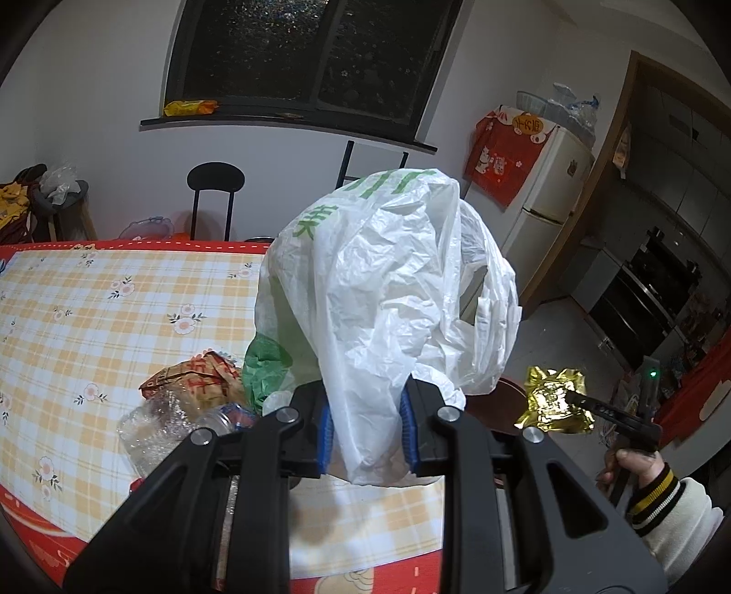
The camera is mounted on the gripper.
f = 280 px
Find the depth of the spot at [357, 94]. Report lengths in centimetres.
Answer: 126.6 cm
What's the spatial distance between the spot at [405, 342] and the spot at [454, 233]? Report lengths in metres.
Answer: 0.054 m
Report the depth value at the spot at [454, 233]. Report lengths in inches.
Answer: 4.7 in
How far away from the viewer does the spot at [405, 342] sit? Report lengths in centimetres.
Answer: 9.8 cm
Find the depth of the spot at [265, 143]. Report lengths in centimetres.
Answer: 115.2 cm
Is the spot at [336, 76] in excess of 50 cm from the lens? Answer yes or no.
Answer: yes
